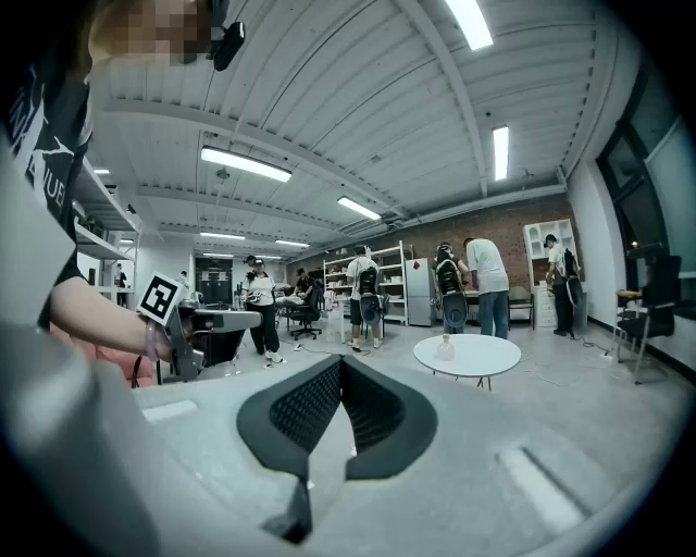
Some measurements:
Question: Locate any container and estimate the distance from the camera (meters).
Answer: 444,346, 0.62 m

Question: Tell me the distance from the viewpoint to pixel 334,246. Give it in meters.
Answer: I'd estimate 5.82 m.

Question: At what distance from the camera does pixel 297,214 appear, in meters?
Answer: Roughly 3.99 m from the viewpoint.

